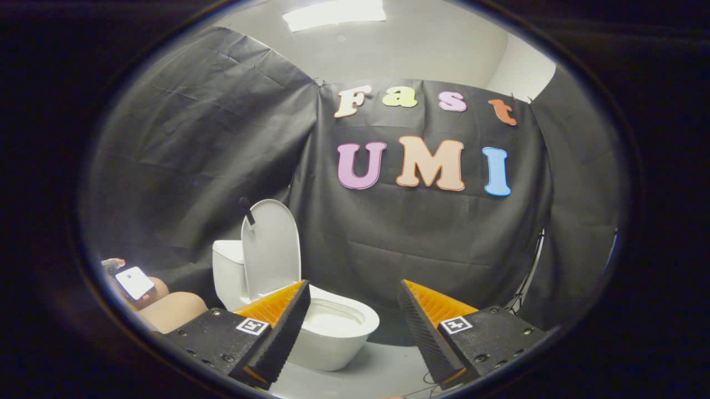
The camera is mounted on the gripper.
i need the depth for the tank @ (x=228, y=272)
Measure in cm.
50.2
Camera distance of pixel (x=511, y=231)? Measure in cm.
66.2
Depth reading at pixel (x=259, y=133)? Measure in cm.
96.8
